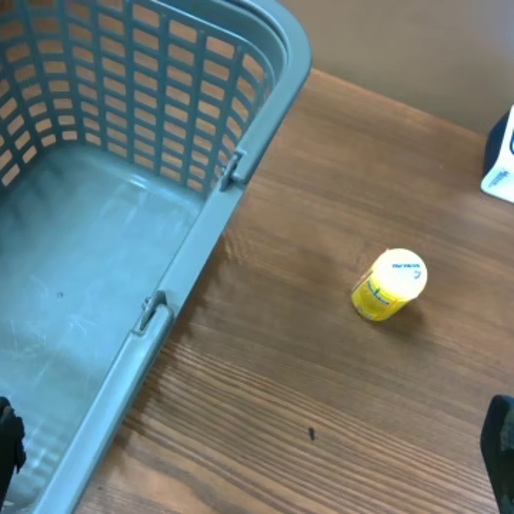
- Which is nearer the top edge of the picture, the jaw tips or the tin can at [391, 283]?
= The tin can at [391, 283].
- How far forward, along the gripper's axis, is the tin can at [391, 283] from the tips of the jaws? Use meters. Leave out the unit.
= 0.355
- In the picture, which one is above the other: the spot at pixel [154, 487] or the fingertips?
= The fingertips.
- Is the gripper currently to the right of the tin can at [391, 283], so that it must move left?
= No.
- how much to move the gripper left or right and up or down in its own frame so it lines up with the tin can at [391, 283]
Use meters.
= 0.146 to the right and 0.166 down
